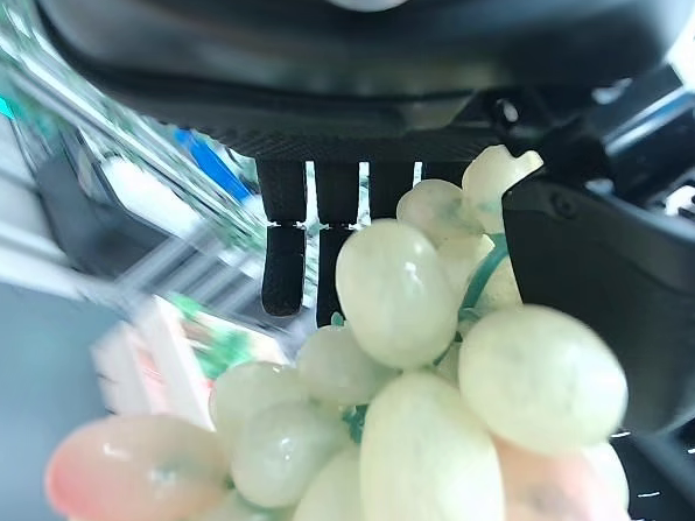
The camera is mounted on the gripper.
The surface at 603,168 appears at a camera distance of 5.2 centimetres.
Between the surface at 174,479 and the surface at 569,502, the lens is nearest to the surface at 569,502.
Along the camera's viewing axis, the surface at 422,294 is 6.0 centimetres out.
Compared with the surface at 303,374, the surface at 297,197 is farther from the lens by 6.0 centimetres.
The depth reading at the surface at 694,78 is 20.8 centimetres.
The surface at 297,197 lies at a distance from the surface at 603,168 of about 9.8 centimetres.
